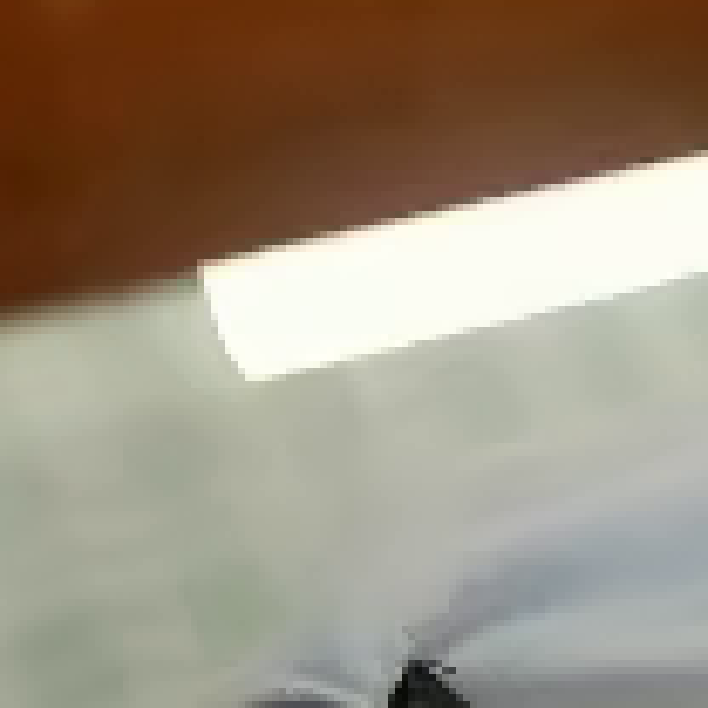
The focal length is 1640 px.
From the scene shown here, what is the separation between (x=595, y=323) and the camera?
33.66 inches

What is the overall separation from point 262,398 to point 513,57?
0.903 ft

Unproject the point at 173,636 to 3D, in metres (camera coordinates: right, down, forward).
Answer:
(-0.079, 0.124, 0.715)

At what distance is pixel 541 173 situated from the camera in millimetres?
924

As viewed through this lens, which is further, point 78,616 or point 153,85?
point 153,85

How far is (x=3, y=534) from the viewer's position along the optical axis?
72.9cm

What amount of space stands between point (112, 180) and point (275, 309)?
0.11 meters

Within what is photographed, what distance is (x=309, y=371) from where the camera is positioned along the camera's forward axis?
0.81 m

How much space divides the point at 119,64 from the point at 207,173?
7.2 centimetres

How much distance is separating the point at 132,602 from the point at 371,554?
11.2 cm

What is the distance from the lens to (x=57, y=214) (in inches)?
32.96

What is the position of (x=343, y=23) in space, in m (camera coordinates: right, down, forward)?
(-0.005, -0.180, 0.907)

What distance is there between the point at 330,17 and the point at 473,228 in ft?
0.46

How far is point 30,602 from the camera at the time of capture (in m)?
0.71

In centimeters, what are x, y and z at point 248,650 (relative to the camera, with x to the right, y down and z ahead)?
(-4.7, 13.1, 71.7)

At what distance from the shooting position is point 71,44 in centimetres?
86.5

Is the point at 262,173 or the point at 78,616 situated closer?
the point at 78,616

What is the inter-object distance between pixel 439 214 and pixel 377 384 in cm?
12.1

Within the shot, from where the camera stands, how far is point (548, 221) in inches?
35.13

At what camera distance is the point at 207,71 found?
35.05 inches
